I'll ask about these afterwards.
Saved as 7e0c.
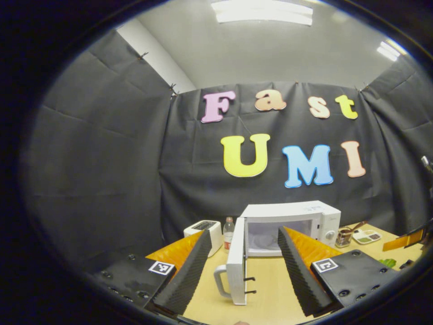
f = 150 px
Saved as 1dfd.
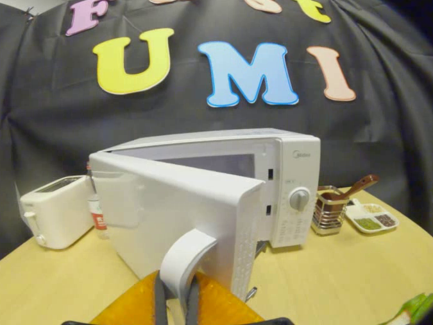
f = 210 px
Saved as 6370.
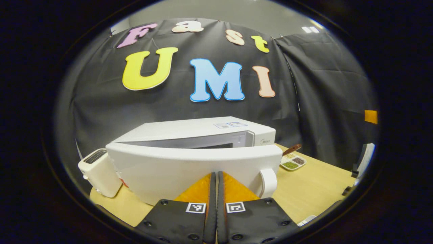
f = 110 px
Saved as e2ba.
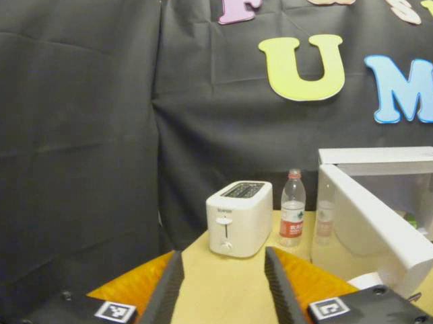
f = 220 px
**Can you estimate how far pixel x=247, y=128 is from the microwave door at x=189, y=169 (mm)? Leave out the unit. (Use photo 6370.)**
201

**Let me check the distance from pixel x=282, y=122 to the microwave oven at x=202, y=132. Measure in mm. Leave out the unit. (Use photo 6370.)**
826

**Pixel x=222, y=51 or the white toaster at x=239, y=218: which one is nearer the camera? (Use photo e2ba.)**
white toaster at x=239, y=218

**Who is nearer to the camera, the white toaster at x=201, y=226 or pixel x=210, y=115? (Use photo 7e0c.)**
white toaster at x=201, y=226

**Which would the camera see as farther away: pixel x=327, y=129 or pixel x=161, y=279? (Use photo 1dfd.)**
pixel x=327, y=129

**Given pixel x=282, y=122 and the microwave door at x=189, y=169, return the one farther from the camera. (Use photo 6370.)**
pixel x=282, y=122

